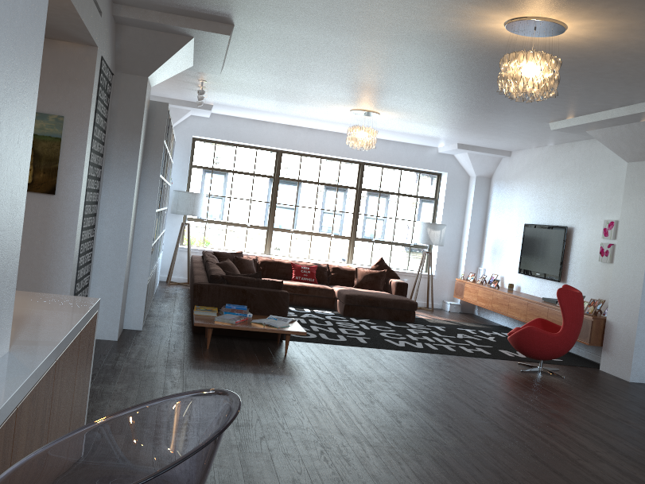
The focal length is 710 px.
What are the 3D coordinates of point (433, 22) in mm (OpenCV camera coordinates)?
(839, -1666, 5324)

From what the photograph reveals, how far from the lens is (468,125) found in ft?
33.0

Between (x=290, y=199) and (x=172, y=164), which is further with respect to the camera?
(x=290, y=199)

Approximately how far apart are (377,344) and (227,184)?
546cm

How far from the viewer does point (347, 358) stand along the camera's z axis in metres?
7.35

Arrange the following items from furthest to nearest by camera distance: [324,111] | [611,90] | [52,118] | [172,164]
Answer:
[172,164]
[324,111]
[611,90]
[52,118]

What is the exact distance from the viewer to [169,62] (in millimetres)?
6749

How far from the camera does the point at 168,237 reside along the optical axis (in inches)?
483

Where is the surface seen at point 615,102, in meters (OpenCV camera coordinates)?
(3.06, -1.45, 7.27)

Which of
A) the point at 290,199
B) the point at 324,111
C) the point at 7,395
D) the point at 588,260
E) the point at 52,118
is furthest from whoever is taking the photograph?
the point at 290,199

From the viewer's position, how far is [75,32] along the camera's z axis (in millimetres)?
5056

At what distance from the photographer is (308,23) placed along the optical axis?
19.0 feet

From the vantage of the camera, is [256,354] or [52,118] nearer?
[52,118]

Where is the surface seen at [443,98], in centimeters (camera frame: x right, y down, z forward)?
(143, -169, 828)

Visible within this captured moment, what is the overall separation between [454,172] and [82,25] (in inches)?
367

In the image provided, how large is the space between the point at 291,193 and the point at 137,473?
11.5 m

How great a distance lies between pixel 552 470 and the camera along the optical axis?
4440mm

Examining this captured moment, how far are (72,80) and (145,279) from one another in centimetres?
263

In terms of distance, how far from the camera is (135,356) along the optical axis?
20.6 feet

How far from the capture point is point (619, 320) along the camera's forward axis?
324 inches

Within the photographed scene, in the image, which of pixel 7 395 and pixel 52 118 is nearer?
pixel 7 395

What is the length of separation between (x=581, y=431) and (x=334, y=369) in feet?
7.55

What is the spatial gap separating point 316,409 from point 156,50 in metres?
3.60
